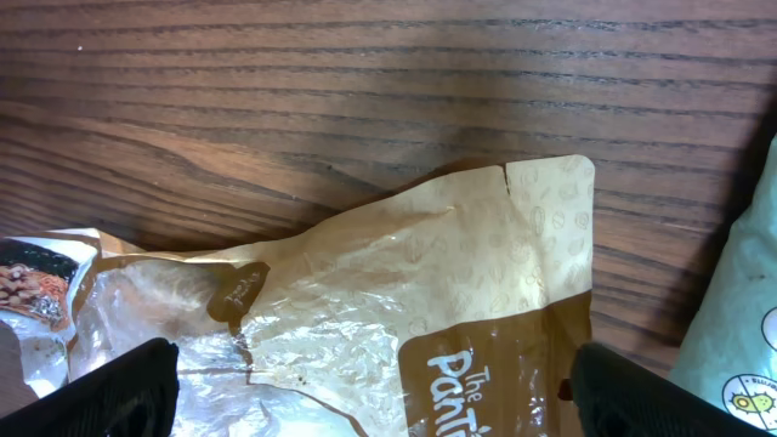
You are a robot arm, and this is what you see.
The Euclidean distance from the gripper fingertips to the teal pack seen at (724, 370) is 3 inches.
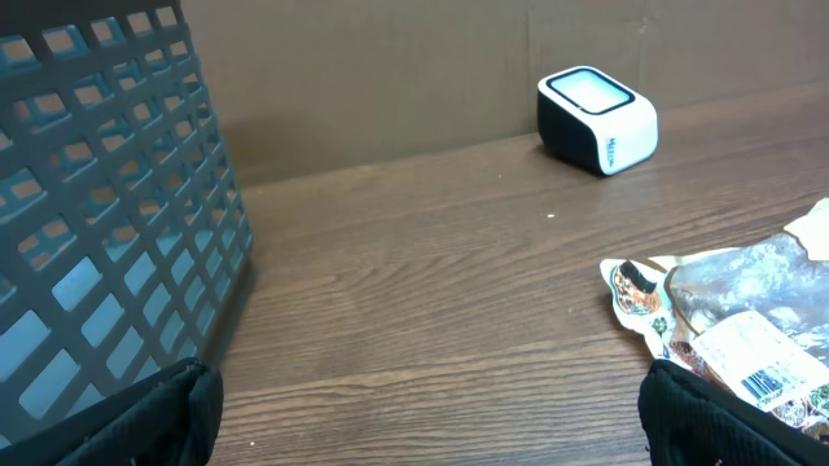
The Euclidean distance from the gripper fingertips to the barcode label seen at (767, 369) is 9 inches.
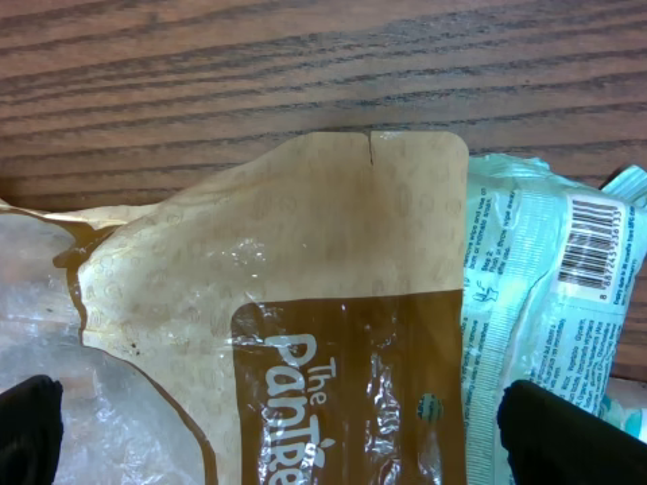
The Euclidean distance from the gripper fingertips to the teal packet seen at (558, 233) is 3 inches.
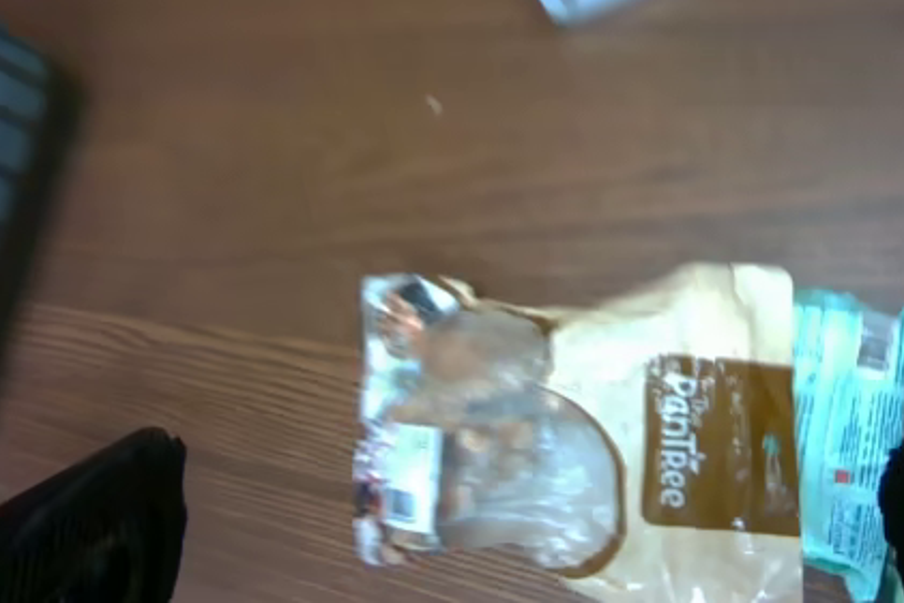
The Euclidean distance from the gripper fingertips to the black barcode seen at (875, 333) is 10 inches.
